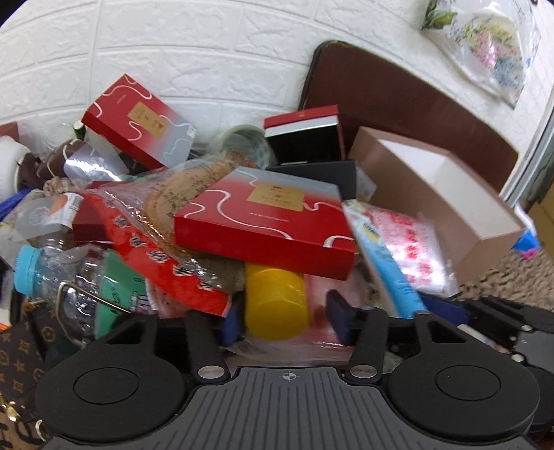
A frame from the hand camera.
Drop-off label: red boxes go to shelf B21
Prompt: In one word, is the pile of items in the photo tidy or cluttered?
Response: Cluttered

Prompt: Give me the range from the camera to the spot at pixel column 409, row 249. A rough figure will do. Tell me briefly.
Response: About 9 inches from the camera.

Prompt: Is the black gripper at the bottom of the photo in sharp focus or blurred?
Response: The black gripper looks blurred.

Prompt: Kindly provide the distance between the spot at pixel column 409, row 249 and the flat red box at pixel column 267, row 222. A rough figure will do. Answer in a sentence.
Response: My estimate is 6 inches.

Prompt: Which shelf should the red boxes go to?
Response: The red boxes should go to shelf B21.

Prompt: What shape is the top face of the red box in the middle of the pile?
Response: Roughly rectangular

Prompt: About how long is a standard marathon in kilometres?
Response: About 42 kilometres

